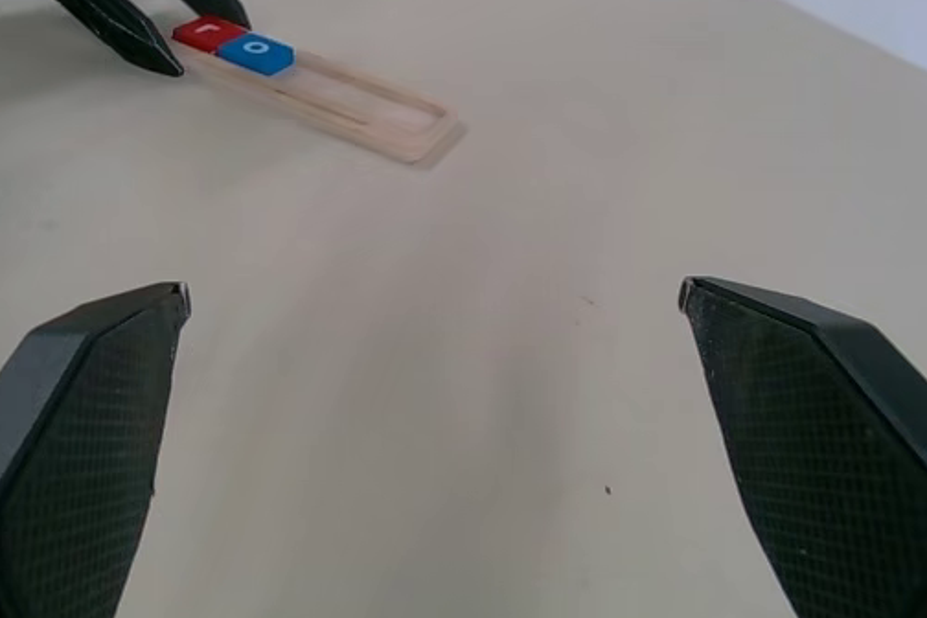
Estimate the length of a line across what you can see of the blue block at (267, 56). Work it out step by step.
True size ≈ 3.8 cm
Endpoints: (229, 42), (291, 66)
Apparent size = √((291 - 229)² + (66 - 42)²) = 66 px
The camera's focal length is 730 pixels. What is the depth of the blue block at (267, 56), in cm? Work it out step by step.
Depth = focal length × true size / apparent size = 730 × 3.8 / 66 = 42.0 cm
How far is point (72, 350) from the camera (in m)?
0.07
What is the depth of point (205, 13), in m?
0.44
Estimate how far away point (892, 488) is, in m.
0.06
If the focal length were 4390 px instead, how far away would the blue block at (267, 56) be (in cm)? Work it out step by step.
Depth = focal length × true size / apparent size = 4390 × 3.8 / 66 = 252.8 cm
